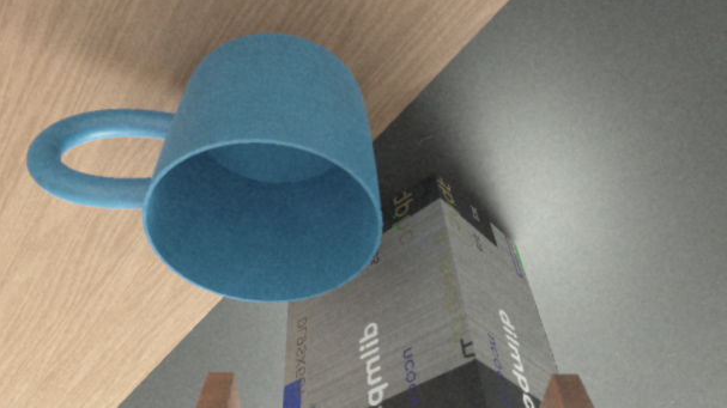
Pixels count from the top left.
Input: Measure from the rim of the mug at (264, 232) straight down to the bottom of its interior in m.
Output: 0.060 m.
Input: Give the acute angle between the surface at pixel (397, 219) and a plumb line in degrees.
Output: 0 degrees.
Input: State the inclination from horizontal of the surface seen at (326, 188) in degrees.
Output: 86 degrees.
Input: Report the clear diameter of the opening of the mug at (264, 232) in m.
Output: 0.071 m.
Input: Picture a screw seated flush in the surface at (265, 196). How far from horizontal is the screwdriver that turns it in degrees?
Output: 4 degrees.
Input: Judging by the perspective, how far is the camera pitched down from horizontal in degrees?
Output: 45 degrees.
